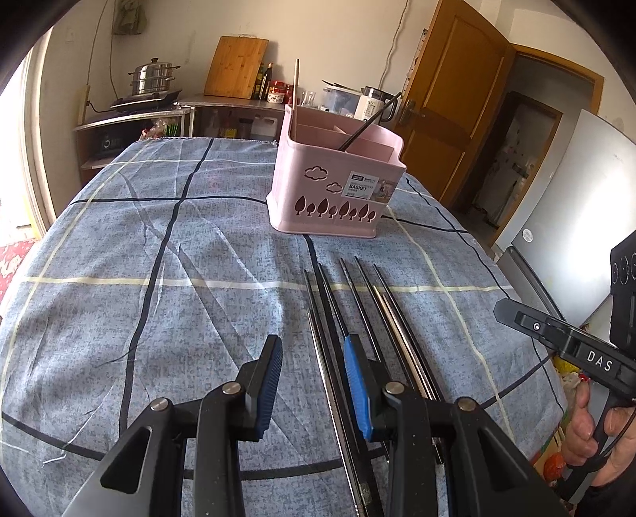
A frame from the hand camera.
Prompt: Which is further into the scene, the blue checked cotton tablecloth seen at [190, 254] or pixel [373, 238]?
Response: Pixel [373, 238].

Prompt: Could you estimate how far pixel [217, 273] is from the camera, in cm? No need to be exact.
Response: 22 cm.

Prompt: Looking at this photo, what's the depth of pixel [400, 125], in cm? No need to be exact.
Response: 122 cm.

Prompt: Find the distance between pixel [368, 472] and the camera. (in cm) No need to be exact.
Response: 13 cm.

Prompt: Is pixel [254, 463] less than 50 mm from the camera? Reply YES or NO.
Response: NO.

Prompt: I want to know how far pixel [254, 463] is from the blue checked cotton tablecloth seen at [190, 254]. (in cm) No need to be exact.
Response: 19 cm.

